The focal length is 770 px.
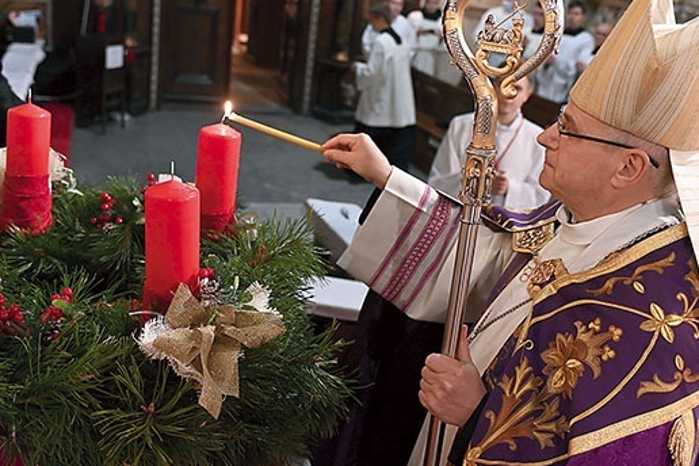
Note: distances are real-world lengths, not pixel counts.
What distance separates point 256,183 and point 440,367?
463 cm

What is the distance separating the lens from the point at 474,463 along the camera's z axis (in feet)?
3.57

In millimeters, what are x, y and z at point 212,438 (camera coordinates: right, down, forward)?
(-157, 234, 875)

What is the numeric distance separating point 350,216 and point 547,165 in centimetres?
202

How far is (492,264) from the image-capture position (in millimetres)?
1465

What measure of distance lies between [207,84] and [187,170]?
105 inches

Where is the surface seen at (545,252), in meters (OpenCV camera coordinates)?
(0.32, 0.03, 1.27)

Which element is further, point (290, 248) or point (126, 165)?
point (126, 165)

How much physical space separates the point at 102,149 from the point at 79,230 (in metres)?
5.29

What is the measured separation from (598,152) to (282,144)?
19.3 ft

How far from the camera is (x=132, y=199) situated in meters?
1.18

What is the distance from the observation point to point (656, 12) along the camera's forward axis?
1.04 metres

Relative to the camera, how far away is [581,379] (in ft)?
3.34

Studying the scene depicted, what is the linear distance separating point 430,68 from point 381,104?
93.8 inches

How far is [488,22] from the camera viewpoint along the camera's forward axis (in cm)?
102

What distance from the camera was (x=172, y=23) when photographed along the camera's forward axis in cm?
776

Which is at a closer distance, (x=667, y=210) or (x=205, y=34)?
(x=667, y=210)

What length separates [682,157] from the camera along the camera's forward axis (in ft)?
3.44

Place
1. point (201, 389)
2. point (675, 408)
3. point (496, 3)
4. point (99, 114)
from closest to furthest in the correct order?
point (201, 389), point (675, 408), point (99, 114), point (496, 3)

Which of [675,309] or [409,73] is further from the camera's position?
[409,73]

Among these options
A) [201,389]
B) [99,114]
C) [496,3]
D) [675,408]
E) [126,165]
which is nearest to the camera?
[201,389]

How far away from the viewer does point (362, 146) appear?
4.31 feet

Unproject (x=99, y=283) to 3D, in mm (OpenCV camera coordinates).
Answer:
(-354, 72, 1078)
